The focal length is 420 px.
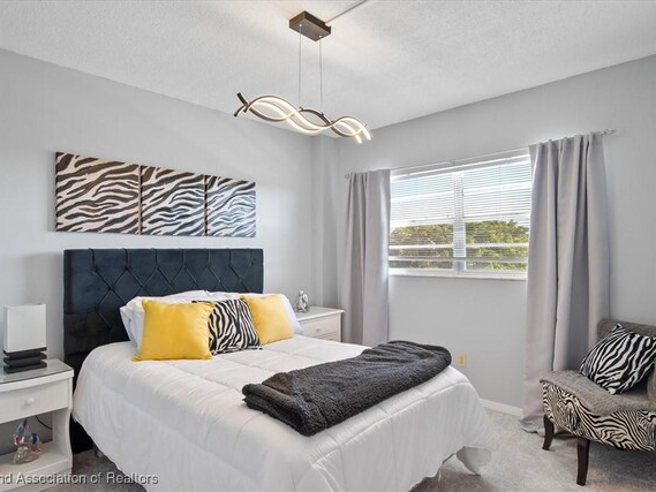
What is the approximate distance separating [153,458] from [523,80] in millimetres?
3435

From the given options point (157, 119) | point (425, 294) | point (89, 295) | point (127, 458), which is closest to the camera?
point (127, 458)

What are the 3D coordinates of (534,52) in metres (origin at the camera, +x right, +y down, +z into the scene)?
(1.32, -1.24, 2.72)

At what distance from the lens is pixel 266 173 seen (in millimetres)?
4157

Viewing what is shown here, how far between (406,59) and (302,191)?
79.6 inches

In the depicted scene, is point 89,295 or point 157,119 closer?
point 89,295

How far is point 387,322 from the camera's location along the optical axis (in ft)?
13.8

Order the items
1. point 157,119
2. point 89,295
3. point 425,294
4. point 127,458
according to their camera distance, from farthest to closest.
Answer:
point 425,294
point 157,119
point 89,295
point 127,458

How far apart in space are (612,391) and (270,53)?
9.66 feet

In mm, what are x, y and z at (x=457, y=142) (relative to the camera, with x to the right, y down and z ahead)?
(1156, -932, 3796)

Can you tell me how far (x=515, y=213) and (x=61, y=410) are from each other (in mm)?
3561

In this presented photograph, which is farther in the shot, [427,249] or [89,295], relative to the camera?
[427,249]

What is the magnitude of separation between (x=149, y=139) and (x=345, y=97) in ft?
5.29

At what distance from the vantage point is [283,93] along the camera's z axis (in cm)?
337

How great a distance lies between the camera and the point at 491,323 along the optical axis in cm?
358

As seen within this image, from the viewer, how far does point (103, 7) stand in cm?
214

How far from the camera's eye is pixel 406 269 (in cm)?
416

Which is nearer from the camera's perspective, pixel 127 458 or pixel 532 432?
pixel 127 458

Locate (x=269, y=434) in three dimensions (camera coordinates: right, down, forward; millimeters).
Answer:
(-223, 714, 1577)

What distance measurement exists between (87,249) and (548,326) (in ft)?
11.1

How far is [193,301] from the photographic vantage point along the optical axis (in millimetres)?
2952

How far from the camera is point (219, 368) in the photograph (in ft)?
7.75

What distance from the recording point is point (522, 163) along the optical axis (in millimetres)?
3468
